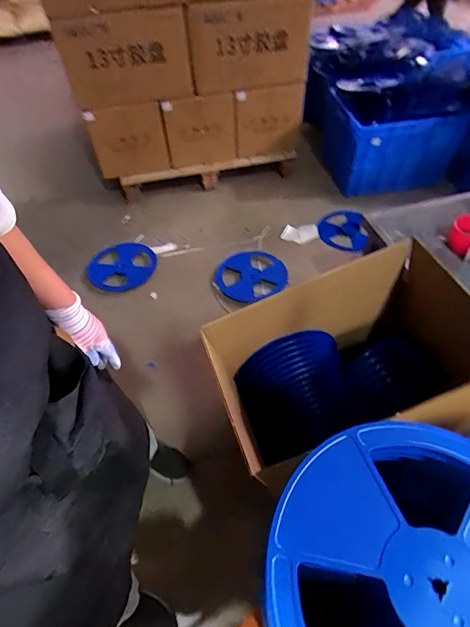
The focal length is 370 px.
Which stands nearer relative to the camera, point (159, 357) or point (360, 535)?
point (360, 535)

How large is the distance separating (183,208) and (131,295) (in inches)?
25.72

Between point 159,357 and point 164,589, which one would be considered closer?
point 164,589

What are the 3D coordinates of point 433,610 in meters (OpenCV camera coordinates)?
(0.184, 0.276, 0.348)

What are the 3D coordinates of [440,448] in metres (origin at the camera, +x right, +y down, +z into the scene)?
(0.243, 0.159, 0.443)

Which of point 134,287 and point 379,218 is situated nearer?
point 379,218

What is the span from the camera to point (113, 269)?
5.773ft

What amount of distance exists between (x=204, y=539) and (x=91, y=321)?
3.108 ft

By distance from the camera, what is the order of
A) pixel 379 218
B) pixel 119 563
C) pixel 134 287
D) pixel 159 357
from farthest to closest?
pixel 134 287 > pixel 159 357 > pixel 379 218 > pixel 119 563

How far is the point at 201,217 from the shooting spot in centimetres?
193.7

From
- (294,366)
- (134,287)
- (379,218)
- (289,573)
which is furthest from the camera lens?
(134,287)

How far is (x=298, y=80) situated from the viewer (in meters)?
1.990

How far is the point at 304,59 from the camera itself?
6.588ft

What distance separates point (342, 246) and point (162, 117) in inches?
43.28

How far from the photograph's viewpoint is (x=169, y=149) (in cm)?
206.7

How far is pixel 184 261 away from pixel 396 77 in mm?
1492

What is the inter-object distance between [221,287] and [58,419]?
1.258m

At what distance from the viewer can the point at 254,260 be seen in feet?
5.730

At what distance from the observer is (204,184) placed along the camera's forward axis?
2077mm

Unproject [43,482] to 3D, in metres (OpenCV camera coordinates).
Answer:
(-0.210, 0.185, 0.410)

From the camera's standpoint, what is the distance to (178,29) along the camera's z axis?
1.740 metres

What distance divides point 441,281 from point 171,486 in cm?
94.1

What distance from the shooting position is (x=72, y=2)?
152.5 centimetres
